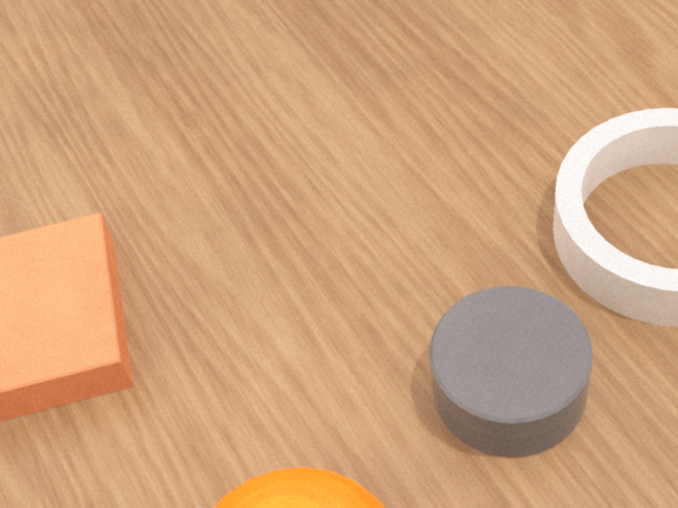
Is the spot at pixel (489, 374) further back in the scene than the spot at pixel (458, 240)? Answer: no
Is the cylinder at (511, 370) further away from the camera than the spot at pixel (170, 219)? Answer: no
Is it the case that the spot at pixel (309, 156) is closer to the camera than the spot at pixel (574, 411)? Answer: no
